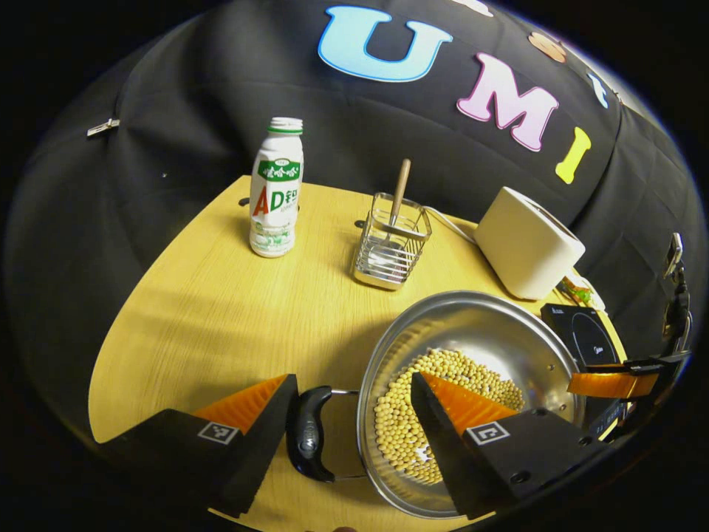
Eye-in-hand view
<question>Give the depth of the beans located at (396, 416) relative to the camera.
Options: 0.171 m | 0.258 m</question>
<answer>0.171 m</answer>
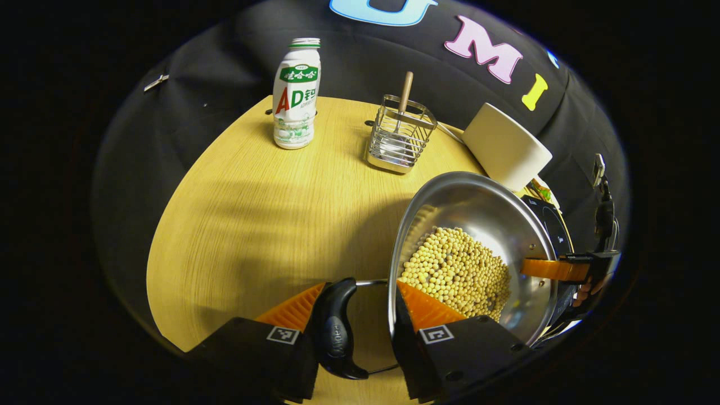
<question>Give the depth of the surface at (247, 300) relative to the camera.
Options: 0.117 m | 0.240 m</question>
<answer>0.117 m</answer>
